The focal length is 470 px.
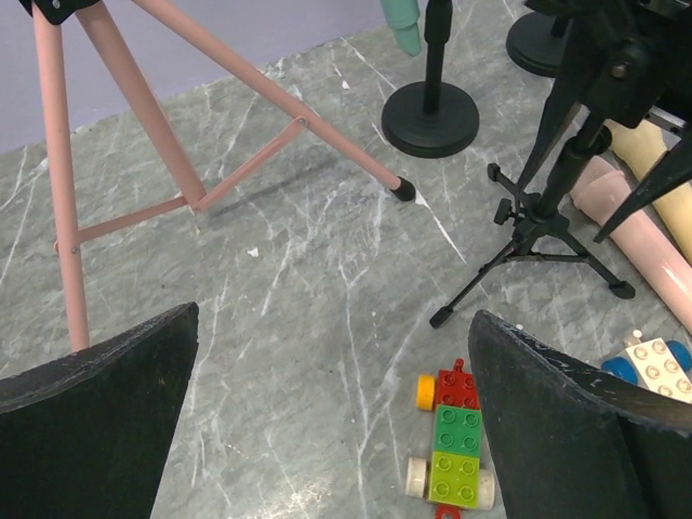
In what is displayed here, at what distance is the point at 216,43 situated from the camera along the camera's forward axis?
314 millimetres

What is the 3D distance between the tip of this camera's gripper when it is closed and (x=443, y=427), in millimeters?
217

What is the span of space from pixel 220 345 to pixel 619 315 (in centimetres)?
35.6

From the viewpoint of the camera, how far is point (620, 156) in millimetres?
477

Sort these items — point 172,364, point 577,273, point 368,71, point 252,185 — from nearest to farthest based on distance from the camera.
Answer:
point 172,364, point 577,273, point 252,185, point 368,71

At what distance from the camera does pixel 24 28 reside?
1.579 feet

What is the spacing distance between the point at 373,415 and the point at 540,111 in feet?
1.283

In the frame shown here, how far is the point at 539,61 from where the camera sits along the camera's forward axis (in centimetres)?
55.5

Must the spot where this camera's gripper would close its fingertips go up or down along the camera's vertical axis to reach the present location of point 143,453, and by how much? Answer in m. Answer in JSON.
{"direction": "down", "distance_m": 0.028}

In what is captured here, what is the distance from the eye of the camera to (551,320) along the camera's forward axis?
1.340 ft

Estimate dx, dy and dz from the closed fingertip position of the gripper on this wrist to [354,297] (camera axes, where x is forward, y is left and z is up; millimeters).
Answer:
(285, -12, -17)

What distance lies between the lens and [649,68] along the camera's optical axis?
238 mm

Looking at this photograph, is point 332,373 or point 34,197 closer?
point 332,373

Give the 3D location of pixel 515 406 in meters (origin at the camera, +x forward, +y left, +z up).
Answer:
(0.107, -0.039, -0.034)

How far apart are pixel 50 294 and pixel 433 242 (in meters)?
0.381

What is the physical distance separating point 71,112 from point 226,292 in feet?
1.056

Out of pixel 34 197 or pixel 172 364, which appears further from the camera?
pixel 34 197

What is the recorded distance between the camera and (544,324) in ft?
1.337

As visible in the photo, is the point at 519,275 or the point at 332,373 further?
the point at 519,275

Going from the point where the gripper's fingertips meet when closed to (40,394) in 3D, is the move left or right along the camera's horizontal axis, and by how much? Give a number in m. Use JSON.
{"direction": "left", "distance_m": 0.047}

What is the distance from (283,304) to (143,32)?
0.357m

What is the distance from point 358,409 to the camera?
384 mm

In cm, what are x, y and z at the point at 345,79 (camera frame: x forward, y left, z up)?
(58.4, 0.1, 22.5)

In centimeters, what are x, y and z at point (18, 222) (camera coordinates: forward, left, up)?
(50.9, 35.7, 4.1)

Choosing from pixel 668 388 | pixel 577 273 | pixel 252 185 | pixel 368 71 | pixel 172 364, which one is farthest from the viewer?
pixel 368 71

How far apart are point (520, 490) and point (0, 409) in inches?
4.02

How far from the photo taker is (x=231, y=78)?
23.70 inches
